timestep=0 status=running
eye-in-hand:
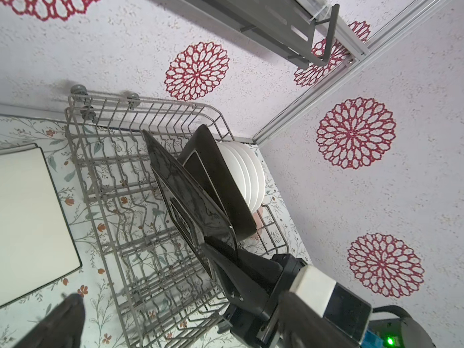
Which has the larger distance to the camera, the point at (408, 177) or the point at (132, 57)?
The point at (408, 177), by depth.
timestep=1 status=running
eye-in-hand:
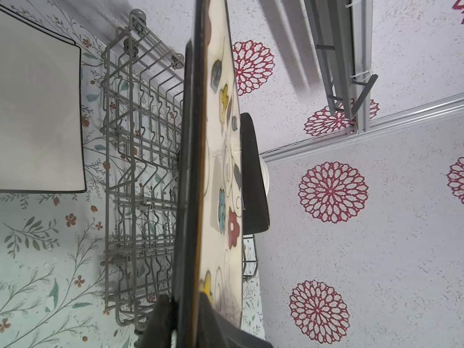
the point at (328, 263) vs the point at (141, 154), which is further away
The point at (328, 263), by depth.
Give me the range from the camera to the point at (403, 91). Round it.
I'd estimate 76 centimeters.
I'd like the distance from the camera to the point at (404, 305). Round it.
74 centimeters or so.
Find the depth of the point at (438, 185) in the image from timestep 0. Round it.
Around 70 centimeters.
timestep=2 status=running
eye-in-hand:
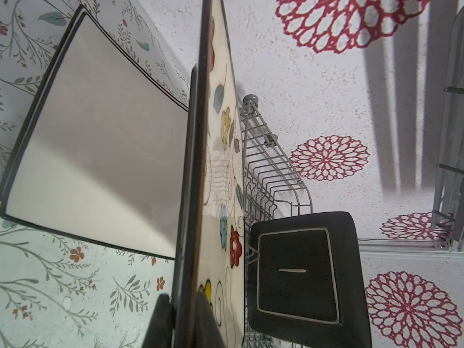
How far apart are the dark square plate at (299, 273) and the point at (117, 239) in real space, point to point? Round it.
Straight line: 33 centimeters.
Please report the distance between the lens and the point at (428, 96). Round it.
Depth: 47 centimeters.
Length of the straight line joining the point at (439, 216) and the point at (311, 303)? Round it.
About 34 centimeters, straight-line.
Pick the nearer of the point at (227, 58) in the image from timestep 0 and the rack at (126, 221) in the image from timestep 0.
Looks like the rack at (126, 221) in the image from timestep 0.
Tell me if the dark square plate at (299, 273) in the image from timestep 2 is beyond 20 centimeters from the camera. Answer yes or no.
yes
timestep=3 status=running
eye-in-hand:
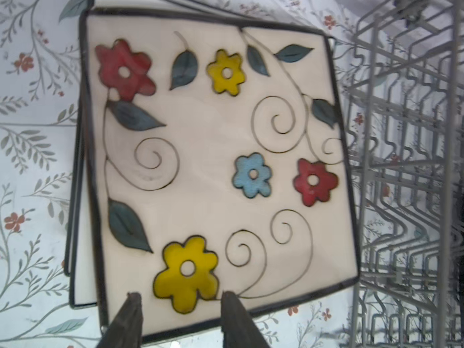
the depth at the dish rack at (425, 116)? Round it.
It's roughly 35 centimeters from the lens.
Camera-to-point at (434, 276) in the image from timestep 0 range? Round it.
Around 71 centimeters.
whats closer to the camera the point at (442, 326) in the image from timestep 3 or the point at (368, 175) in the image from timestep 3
The point at (442, 326) in the image from timestep 3 is closest.
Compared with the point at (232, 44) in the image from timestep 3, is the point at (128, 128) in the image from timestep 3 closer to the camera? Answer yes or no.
yes
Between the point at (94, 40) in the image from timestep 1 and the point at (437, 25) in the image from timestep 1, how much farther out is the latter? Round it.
The gap is 19 centimeters.
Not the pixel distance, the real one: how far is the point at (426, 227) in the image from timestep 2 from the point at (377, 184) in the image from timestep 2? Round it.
About 26 centimeters apart.
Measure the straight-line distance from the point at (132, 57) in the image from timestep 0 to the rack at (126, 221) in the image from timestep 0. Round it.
About 32 centimeters, straight-line.
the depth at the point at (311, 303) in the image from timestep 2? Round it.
About 40 centimeters from the camera.
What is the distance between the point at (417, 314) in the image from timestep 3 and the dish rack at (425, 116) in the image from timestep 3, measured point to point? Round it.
Looks like 23 centimeters.
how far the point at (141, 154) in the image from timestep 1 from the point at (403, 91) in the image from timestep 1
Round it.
Close to 75 centimeters.
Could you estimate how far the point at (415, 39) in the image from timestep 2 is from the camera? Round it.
It's roughly 40 centimeters from the lens.
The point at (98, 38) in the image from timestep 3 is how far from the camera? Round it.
The camera is 14 centimeters from the point at (98, 38) in the image from timestep 3.
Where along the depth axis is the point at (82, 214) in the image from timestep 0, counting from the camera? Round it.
Looks like 37 centimeters.
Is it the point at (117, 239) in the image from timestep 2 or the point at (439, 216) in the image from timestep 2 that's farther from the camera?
It's the point at (439, 216) in the image from timestep 2.
